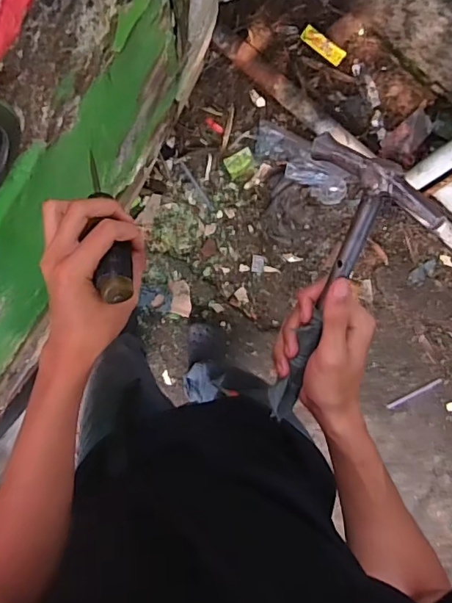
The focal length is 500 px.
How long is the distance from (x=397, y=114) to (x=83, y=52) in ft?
3.559

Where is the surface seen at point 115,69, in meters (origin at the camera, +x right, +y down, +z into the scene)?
(-0.111, -0.234, 0.519)

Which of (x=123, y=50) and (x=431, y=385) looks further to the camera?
(x=431, y=385)

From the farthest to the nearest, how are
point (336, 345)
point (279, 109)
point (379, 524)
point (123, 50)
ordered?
point (279, 109) → point (123, 50) → point (379, 524) → point (336, 345)

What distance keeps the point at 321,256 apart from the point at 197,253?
34.5 centimetres

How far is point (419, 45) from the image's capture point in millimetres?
1230

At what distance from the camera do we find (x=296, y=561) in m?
0.489

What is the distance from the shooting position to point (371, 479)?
0.426m

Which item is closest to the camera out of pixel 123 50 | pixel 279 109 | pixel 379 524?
pixel 379 524

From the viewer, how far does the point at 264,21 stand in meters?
1.327

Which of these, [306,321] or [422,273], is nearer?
[306,321]

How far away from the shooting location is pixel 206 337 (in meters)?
1.327

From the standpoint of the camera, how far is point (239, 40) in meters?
1.280

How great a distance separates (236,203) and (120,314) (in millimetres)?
1026

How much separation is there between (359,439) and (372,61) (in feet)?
3.897

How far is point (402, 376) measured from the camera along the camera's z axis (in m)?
1.420

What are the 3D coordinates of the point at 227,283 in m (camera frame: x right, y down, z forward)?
(0.006, -0.051, 1.405)

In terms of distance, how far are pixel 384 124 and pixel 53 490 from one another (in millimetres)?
1238

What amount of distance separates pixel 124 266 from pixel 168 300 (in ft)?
3.247

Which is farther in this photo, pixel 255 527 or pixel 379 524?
pixel 255 527

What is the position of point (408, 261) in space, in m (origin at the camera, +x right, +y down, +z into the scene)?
(0.509, -0.112, 1.390)

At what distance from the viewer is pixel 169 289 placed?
1.392 m

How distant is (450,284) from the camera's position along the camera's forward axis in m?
1.405
